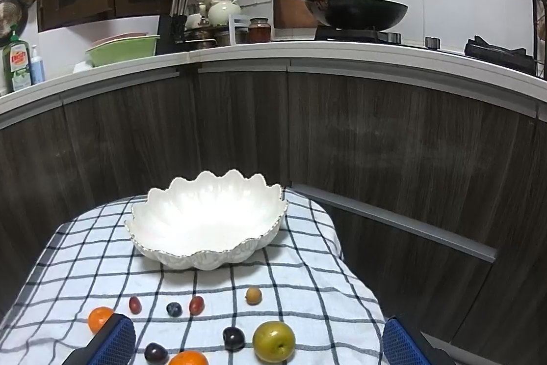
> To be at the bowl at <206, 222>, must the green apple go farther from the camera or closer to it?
Farther.
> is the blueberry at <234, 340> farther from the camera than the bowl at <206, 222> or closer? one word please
Closer.
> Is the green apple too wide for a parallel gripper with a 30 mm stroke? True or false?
True.
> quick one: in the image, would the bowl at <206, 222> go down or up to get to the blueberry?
Down.
